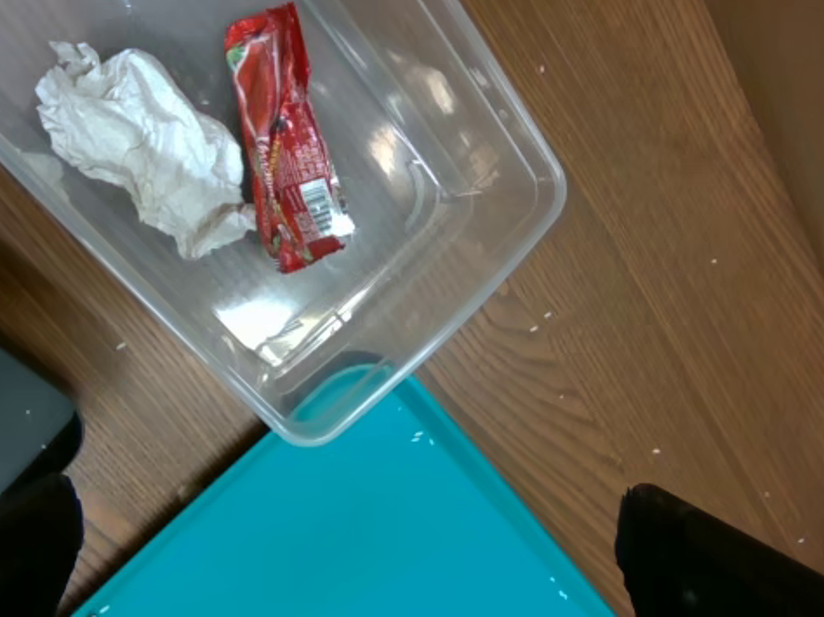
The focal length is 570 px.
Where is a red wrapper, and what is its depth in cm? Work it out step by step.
Pixel: (305, 226)
Endpoints: (248, 149), (318, 130)
Size in pixels = √((318 − 248)² + (149 − 130)²) = 73 px
Actual size ≈ 4.0 cm
Distance from the camera = focal length × actual size ÷ size in pixels = 570 × 4.0 ÷ 73 = 31.2 cm
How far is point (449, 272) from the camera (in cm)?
37.8
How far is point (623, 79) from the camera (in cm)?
40.5
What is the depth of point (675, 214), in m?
0.43
